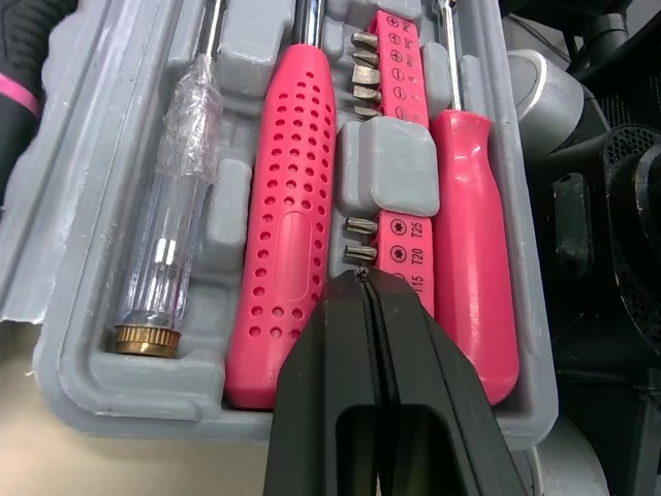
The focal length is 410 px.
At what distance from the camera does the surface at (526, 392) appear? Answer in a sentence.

The depth is 9.8 centimeters.

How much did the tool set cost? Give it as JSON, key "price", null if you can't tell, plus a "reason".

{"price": null, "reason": "can't tell, no price is visible in the photo"}

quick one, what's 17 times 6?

17 times 6 is 102.

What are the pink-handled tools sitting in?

A grey moulded plastic case

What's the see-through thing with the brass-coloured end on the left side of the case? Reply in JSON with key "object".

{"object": "screwdriver-like tool with a clear handle"}

